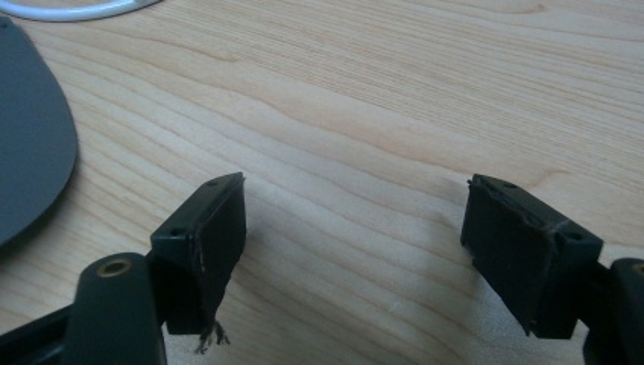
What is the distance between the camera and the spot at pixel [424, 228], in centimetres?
10.9 centimetres
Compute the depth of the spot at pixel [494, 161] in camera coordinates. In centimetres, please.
12.1 centimetres
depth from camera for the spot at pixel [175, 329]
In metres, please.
0.067 metres
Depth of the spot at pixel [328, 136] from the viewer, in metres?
0.127 metres
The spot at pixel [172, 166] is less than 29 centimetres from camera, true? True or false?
True
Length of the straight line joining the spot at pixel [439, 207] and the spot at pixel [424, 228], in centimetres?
1.0 centimetres
